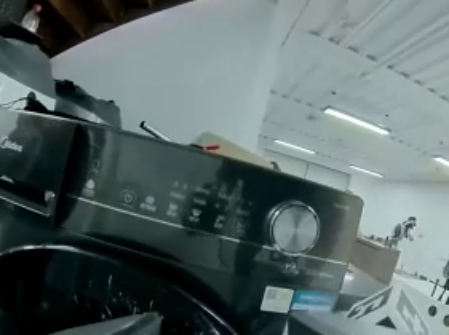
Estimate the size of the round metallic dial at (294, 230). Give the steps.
True span ≈ 6.4 cm
Endpoints: (294, 200), (294, 254)
Apparent span = 254 - 200 = 54 px
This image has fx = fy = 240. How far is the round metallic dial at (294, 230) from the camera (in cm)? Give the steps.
Depth = focal length × true span / apparent span = 240 × 6.4 / 54 = 28.4 cm
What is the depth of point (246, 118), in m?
1.801
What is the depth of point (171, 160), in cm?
27.1
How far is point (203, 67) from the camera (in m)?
1.665
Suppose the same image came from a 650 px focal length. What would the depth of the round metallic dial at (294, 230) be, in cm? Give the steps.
Depth = focal length × true span / apparent span = 650 × 6.4 / 54 = 77.0 cm
